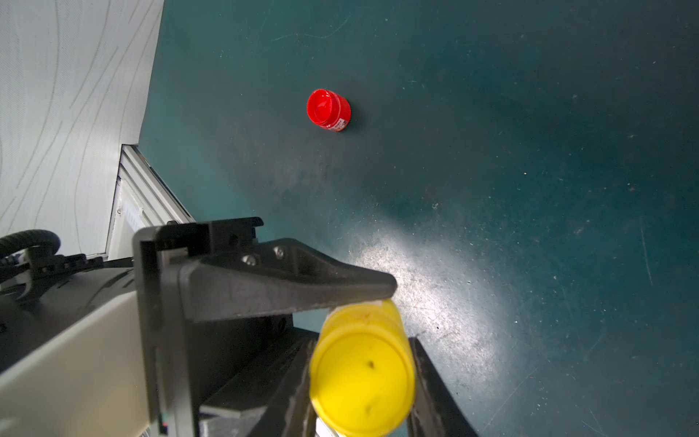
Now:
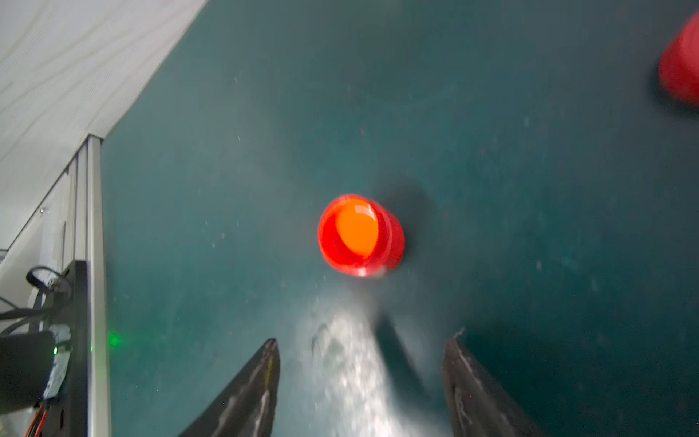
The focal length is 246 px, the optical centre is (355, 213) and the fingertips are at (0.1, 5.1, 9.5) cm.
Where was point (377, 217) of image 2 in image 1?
[332, 97]
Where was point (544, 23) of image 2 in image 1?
out of view
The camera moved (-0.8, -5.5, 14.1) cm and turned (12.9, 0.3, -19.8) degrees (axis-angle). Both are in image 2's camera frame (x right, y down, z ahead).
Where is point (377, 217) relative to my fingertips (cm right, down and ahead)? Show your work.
Match in image 1: (332, 97)
Lens distortion: small, but non-square pixels can throw off triangulation
Depth by eye ≈ 10.4 cm
Right of the camera = (x − centre x) × depth ÷ focal length = (377 − 355) × 10.4 ÷ 246 = 0.9 cm
Down from the camera = (y − centre y) × depth ÷ focal length = (217 − 213) × 10.4 ÷ 246 = 0.2 cm
Offset = (right, down, depth) − fingertips = (0.9, 0.2, 10.4) − (0.1, 5.1, 9.5) = (0.8, -4.9, 0.9) cm
Would the fingertips close on that exact spot? no
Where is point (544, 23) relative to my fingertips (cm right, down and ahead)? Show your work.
Match in image 1: out of view, so can't triangulate
Depth by eye ≈ 12.7 cm
Right of the camera ≈ 9.8 cm
Down from the camera ≈ -9.2 cm
Offset = (right, down, depth) − fingertips = (9.8, -9.2, 12.7) − (0.1, 5.1, 9.5) = (9.7, -14.3, 3.2) cm
Would the fingertips close on that exact spot? no
